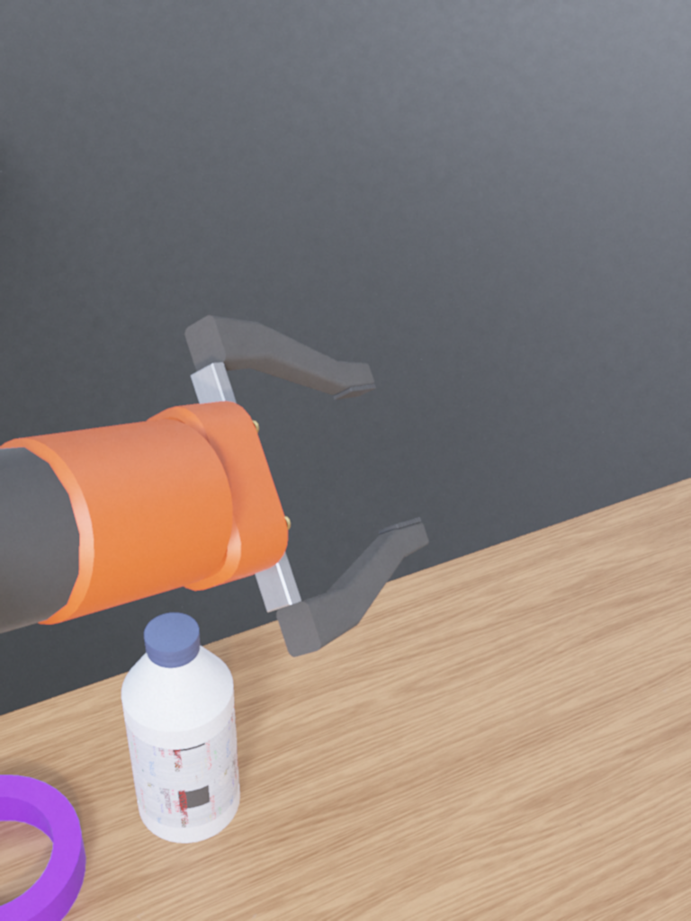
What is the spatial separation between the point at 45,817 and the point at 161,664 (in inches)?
5.57

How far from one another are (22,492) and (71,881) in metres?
0.43

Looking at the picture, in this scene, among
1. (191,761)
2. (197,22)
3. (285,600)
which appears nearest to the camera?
(285,600)

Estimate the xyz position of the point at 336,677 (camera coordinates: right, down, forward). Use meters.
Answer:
(-0.007, 0.154, 0.802)

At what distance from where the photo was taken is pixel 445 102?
348.8 cm

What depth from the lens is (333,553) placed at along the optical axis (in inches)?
72.98

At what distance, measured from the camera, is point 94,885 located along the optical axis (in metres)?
0.67

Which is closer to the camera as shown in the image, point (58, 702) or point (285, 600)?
point (285, 600)

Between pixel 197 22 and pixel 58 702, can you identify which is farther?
pixel 197 22

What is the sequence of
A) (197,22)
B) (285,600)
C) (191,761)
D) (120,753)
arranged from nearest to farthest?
1. (285,600)
2. (191,761)
3. (120,753)
4. (197,22)

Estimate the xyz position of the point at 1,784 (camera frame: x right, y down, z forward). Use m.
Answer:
(-0.211, 0.199, 0.697)

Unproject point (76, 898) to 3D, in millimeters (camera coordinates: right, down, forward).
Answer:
(-157, 256, 664)

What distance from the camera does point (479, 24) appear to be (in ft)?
13.52

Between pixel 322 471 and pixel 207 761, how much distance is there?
1.38m

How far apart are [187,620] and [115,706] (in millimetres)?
177

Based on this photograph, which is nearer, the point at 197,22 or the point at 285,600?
the point at 285,600

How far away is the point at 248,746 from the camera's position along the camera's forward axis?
0.75 metres

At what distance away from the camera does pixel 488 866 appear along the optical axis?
68.6 cm

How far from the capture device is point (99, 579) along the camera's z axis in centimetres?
31.2

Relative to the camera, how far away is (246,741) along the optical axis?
2.482 ft

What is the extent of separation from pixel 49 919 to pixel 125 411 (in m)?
1.58

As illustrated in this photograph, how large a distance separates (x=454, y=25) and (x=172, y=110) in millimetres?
1271

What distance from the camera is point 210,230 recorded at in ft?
9.09
